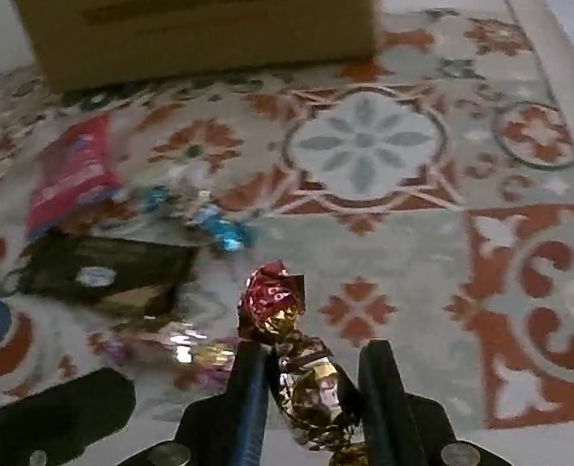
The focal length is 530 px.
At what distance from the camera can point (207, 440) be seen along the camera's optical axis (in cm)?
8.6

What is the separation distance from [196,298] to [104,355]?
0.046 m

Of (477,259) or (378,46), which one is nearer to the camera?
(477,259)

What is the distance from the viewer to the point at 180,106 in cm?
31.1

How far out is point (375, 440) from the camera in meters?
0.093

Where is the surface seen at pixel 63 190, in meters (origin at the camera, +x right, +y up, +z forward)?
(-0.116, 0.021, 0.254)

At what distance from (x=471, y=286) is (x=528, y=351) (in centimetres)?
3.5

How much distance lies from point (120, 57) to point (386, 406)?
29.2 centimetres

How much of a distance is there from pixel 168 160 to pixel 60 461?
0.198 meters

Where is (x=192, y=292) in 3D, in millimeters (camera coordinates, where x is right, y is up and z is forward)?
(-40, -25, 218)

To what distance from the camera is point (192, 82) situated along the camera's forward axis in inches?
12.89

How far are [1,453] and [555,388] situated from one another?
6.58 inches

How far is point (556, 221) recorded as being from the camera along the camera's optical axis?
203 mm

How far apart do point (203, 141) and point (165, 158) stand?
0.076ft

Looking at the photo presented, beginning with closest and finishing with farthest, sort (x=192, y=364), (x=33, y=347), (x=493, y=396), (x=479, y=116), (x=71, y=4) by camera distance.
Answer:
(x=493, y=396) → (x=192, y=364) → (x=33, y=347) → (x=479, y=116) → (x=71, y=4)

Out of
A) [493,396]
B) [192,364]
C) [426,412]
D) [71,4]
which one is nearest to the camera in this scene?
[426,412]

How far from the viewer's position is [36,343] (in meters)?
0.216

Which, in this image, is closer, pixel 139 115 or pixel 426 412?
pixel 426 412

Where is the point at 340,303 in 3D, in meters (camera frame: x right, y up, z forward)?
(0.020, -0.027, 0.201)

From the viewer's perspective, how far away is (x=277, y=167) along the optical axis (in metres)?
0.258

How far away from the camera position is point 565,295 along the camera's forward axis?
0.595 feet

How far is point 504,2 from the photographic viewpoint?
1.079 feet

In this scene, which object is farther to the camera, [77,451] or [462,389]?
[462,389]
